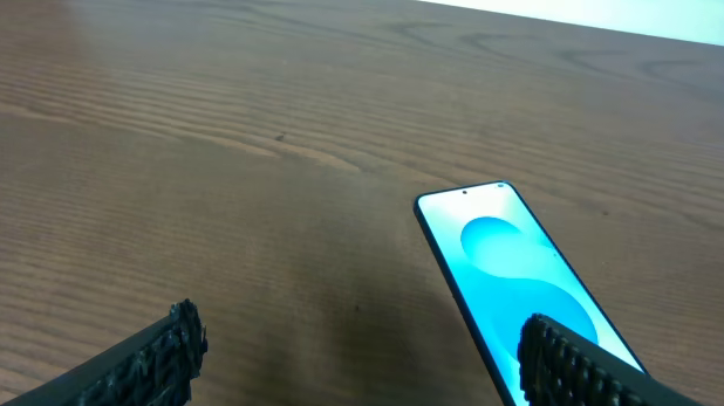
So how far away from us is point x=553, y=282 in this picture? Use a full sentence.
In camera coordinates, point x=553, y=282 has a depth of 21.9 cm.
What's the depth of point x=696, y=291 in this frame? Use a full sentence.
The camera sees point x=696, y=291 at a depth of 23.4 cm.
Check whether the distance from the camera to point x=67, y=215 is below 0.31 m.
Yes
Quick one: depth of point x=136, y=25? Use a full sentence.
Measured from the camera, point x=136, y=25 is 39.9 cm away.
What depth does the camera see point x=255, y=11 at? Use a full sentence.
The range from the camera to point x=255, y=11 is 44.7 cm.
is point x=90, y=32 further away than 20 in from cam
No
